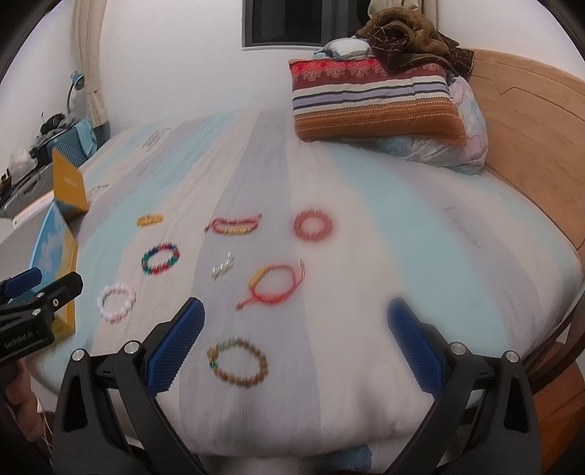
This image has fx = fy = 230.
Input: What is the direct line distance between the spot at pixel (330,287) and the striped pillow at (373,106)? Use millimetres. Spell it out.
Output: six hundred eighty-four millimetres
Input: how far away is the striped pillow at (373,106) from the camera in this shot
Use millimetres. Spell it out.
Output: six hundred sixty-one millimetres
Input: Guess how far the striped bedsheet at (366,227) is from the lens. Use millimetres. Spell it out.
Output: three hundred eighty-three millimetres
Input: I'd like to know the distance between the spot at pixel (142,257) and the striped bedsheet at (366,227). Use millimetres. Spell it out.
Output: three hundred eighty-seven millimetres
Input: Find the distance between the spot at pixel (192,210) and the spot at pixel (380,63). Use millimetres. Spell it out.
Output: eight hundred forty-five millimetres
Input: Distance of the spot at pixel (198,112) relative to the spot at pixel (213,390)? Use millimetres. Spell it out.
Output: one thousand three hundred fifty millimetres
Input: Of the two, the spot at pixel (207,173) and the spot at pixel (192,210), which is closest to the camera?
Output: the spot at pixel (192,210)
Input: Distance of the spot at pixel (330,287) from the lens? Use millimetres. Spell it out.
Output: two hundred eighty-five millimetres
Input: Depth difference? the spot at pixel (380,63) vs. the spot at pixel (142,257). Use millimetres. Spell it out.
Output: three hundred twenty-seven millimetres
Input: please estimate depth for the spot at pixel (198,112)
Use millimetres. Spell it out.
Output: one thousand sixty-nine millimetres
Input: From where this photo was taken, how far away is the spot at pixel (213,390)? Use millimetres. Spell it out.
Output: one hundred seventy-eight millimetres
